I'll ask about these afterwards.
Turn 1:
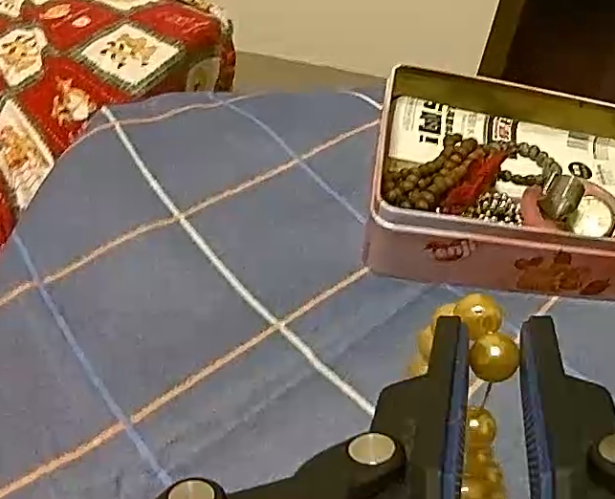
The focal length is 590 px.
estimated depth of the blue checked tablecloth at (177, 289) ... 29.3cm
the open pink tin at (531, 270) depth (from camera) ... 29.9cm
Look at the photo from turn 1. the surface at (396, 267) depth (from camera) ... 31.0cm
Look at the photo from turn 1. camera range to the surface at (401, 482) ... 7.7cm
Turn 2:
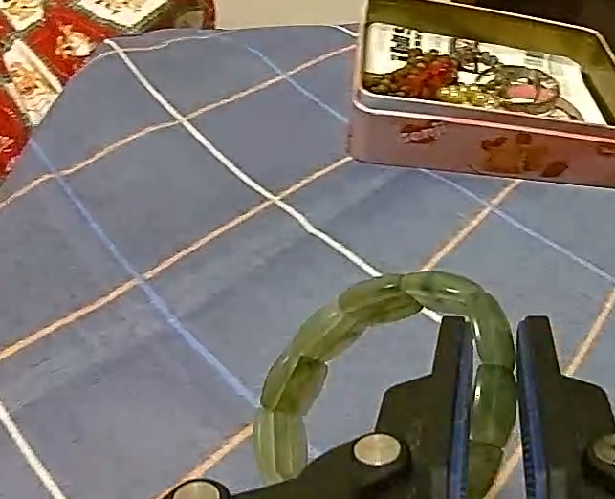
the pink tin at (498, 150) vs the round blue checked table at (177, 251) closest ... the round blue checked table
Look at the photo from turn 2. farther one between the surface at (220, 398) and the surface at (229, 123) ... the surface at (229, 123)
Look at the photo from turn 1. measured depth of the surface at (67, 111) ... 39.6cm
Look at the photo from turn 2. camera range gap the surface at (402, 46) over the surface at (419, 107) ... 11.5cm
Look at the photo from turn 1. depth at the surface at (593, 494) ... 6.8cm
